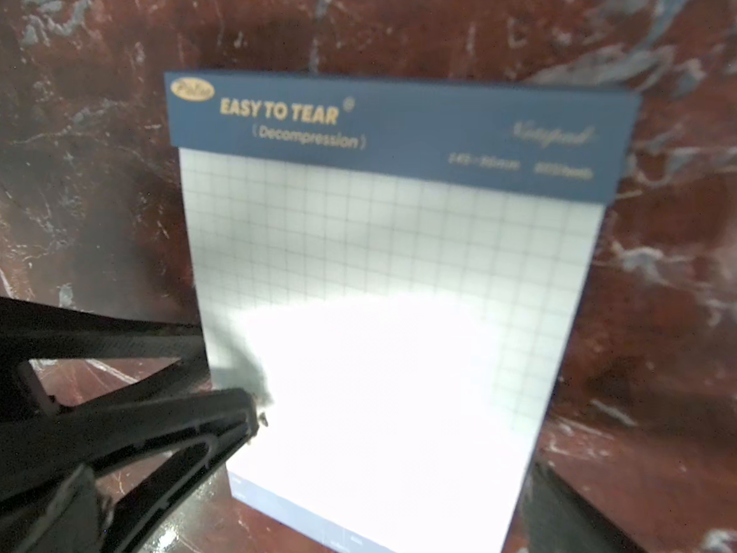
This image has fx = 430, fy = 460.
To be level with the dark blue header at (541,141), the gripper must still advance 0.4 inches.
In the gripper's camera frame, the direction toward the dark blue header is up.
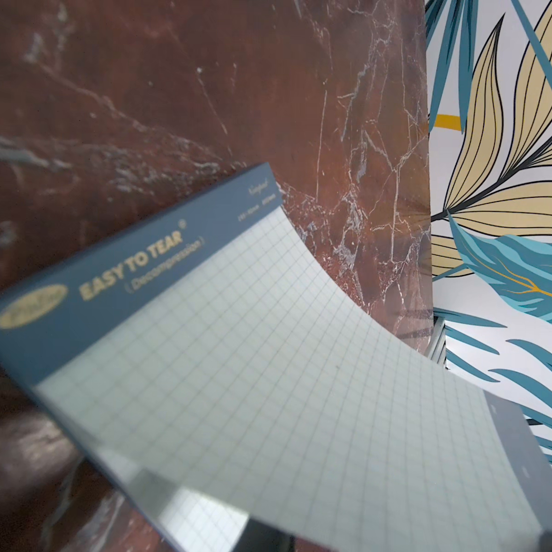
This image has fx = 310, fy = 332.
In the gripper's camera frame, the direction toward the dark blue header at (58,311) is up.
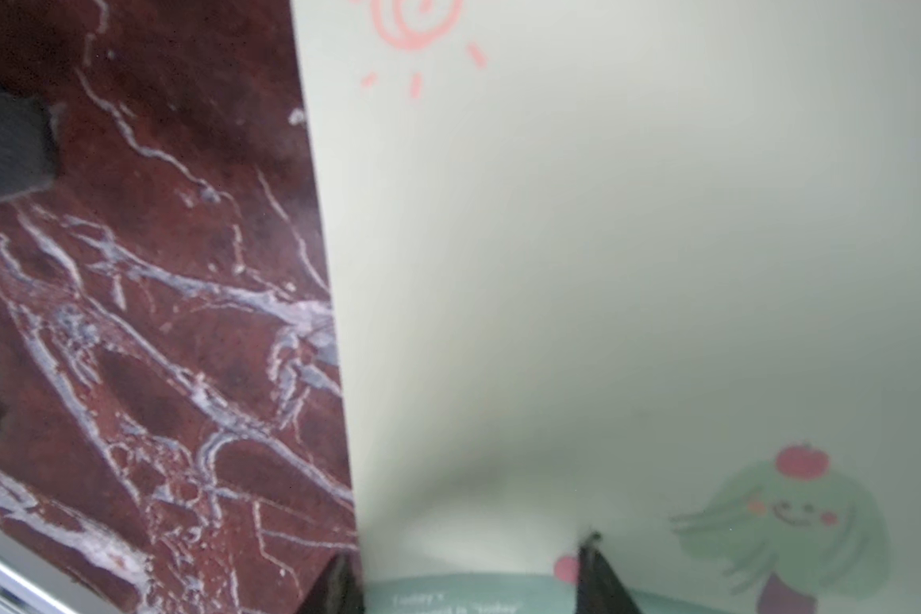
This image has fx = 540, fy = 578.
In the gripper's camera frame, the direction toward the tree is up.
